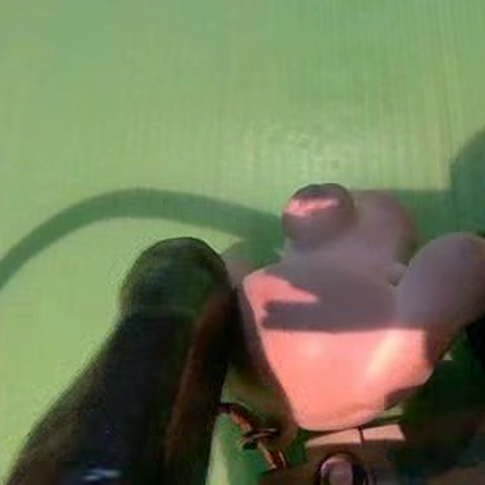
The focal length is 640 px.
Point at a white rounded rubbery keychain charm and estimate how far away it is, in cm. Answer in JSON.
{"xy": [356, 316], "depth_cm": 8.9}
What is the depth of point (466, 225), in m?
0.110
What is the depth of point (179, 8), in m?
0.138
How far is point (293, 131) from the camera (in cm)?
12.4
